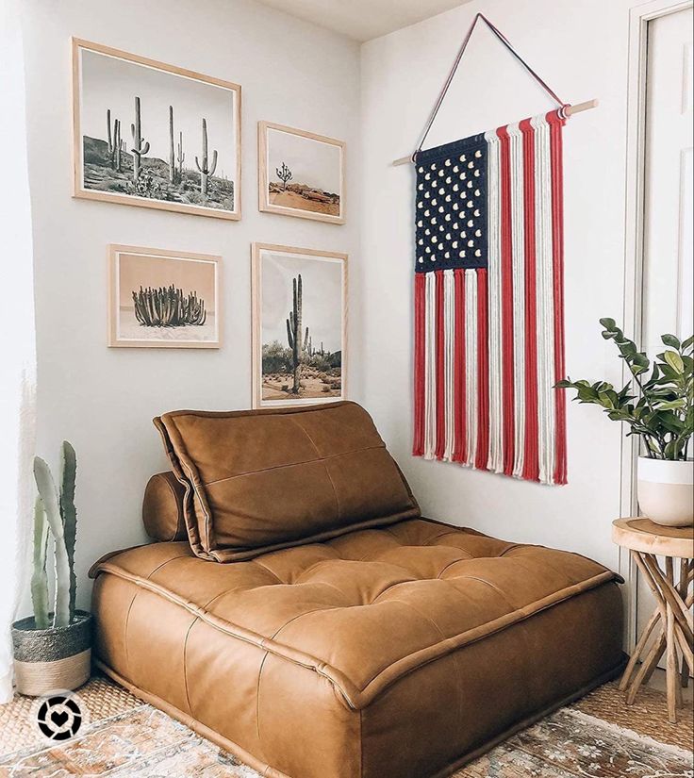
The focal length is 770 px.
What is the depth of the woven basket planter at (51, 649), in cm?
195.8
